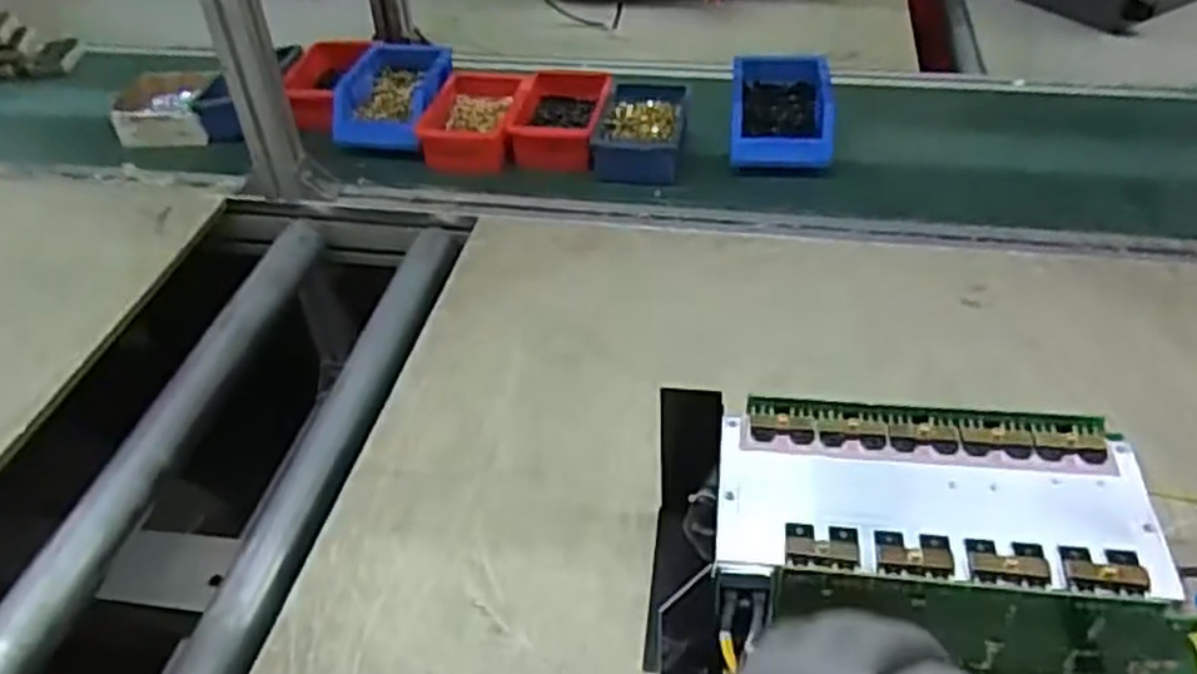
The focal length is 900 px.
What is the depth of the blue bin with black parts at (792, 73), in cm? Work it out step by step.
Opposite edges: (782, 55), (782, 169)
True span: about 12.6 cm
Span in the image = 169 - 55 = 114 px
Distance = focal length * true span / span in the image = 900 * 12.6 / 114 = 99.5 cm
